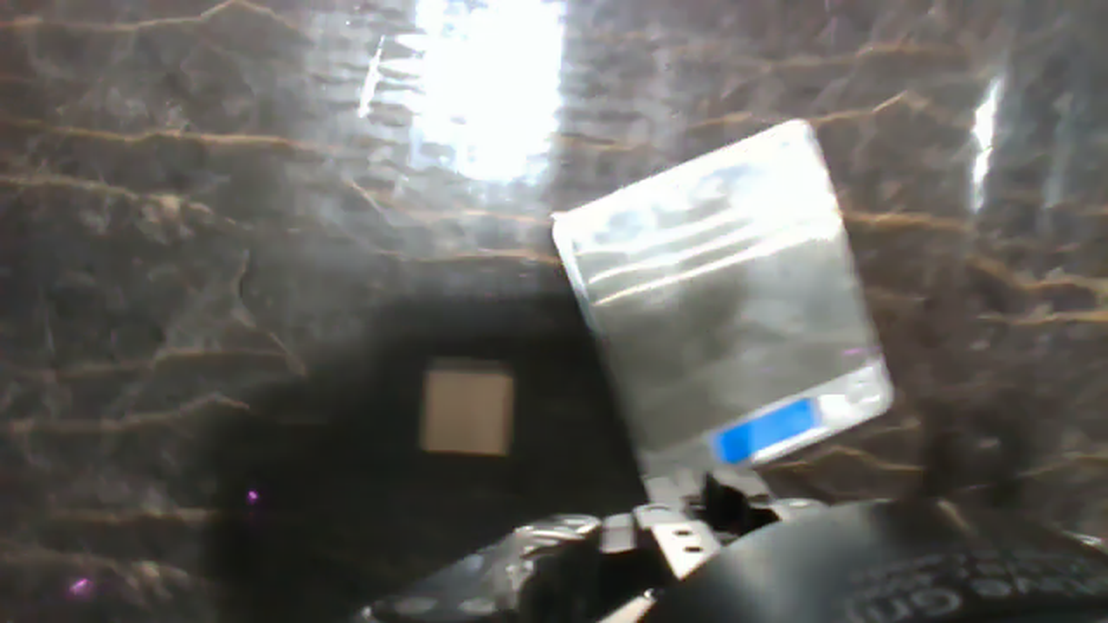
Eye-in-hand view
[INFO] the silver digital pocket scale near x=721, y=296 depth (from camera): 37 centimetres
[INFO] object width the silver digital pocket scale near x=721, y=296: 13 centimetres
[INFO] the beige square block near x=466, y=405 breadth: 4 centimetres
